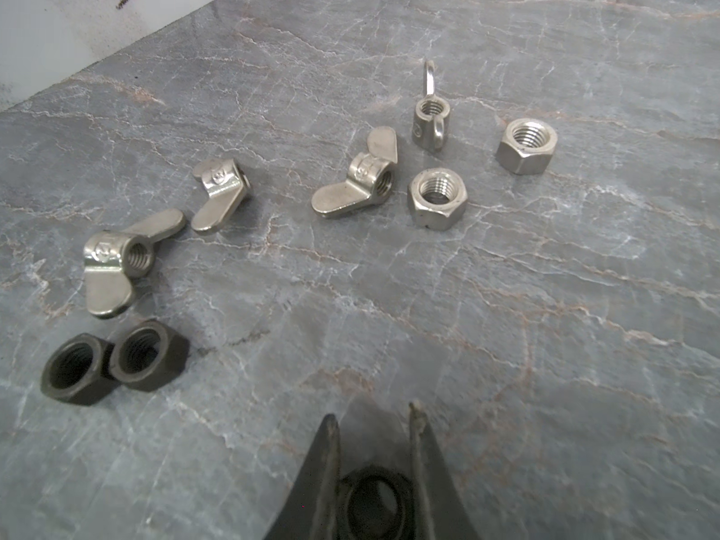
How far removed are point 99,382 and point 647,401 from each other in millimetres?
186

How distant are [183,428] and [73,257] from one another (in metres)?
0.102

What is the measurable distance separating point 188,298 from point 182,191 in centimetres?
6.1

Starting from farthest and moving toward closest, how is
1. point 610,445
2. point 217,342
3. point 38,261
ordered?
point 38,261
point 217,342
point 610,445

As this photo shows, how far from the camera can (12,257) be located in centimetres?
15.5

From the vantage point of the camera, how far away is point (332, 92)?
18.8 centimetres

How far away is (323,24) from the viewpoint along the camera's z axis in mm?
228

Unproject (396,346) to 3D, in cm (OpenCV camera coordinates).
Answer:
(1.4, 2.7, 11.4)

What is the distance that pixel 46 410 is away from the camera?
11.9 centimetres

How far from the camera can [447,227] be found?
0.432ft

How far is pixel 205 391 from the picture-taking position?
0.377 ft

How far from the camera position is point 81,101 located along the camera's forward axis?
21.2 cm

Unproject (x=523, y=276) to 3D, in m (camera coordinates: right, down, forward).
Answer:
(0.066, 0.002, 0.120)

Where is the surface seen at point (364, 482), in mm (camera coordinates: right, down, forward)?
(2, 61, 95)

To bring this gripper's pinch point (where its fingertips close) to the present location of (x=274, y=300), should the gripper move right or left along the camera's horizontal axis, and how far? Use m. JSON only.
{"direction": "left", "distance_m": 0.038}

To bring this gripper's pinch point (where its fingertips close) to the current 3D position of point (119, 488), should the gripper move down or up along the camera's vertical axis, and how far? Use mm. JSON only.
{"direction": "down", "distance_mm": 19}

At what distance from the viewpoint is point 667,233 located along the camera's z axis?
0.398 ft

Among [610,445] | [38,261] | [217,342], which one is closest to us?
[610,445]

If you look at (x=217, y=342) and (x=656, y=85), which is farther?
(x=656, y=85)

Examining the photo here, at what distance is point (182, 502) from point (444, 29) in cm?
27.7

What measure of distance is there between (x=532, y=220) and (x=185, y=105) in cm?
21.4

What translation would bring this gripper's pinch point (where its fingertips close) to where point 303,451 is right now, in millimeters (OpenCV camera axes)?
(-22, 8, 7)

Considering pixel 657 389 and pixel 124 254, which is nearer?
pixel 657 389

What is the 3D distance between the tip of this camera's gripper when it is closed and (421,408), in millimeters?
19

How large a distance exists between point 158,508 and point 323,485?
0.068 meters

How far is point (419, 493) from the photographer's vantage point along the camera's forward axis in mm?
78

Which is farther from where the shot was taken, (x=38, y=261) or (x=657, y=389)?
(x=38, y=261)
